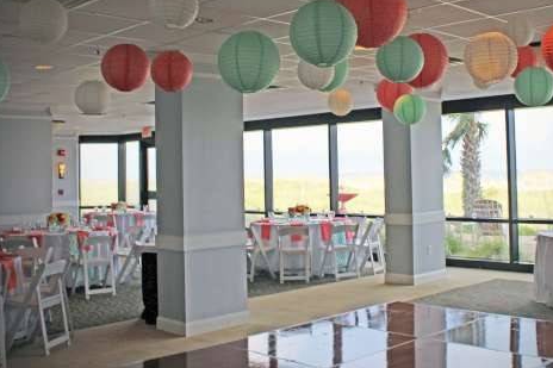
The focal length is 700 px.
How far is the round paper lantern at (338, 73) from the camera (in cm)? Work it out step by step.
Edges: (346, 59), (327, 92)
Physical size ≈ 29.5 cm
Apparent size = √((346 - 327)² + (92 - 59)²) = 38 px
Depth = focal length · physical size / apparent size = 700 · 29.5 / 38 = 543.4 cm
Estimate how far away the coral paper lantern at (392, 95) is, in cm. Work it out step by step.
Edges: (375, 91), (412, 91)
Physical size ≈ 35.4 cm
Apparent size = 412 - 375 = 37 px
Depth = focal length · physical size / apparent size = 700 · 35.4 / 37 = 669.7 cm
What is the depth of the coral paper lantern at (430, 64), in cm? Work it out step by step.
Edges: (427, 32), (427, 88)
Physical size ≈ 37.8 cm
Apparent size = 88 - 32 = 56 px
Depth = focal length · physical size / apparent size = 700 · 37.8 / 56 = 472.5 cm
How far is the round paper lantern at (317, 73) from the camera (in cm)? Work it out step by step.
Edges: (296, 73), (334, 73)
Physical size ≈ 28.0 cm
Apparent size = 334 - 296 = 38 px
Depth = focal length · physical size / apparent size = 700 · 28.0 / 38 = 515.8 cm
